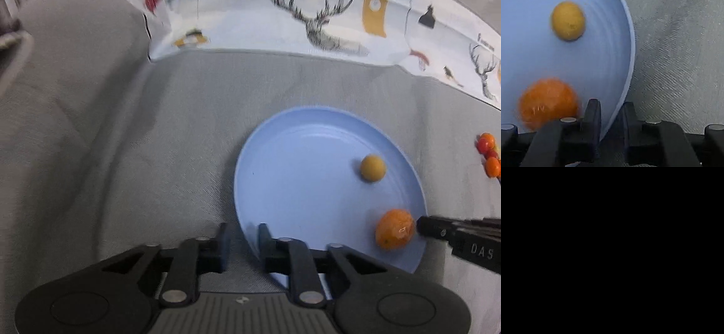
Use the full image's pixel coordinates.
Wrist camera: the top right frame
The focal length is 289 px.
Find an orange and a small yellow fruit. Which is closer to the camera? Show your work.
Orange: pixel (548, 104), depth ≈ 15.7 cm
Small yellow fruit: pixel (568, 21), depth ≈ 20.5 cm
Depths: 15.7 < 20.5
Closer to the camera: orange
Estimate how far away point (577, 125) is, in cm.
10.3
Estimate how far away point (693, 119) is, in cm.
16.8
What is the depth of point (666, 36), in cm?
19.9
